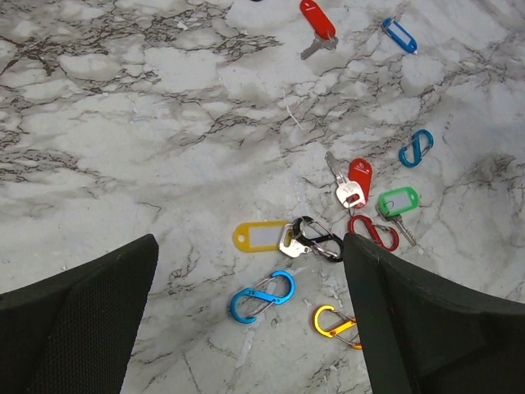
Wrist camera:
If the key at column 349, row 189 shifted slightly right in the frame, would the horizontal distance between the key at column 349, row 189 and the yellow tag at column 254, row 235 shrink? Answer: no
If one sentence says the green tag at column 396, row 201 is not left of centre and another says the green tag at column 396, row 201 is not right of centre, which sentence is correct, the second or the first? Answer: the first
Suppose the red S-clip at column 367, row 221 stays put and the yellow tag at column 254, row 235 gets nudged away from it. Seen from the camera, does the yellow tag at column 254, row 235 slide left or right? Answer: left
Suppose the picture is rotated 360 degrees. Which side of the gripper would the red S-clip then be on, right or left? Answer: right
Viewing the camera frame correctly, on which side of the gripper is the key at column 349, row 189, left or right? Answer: right
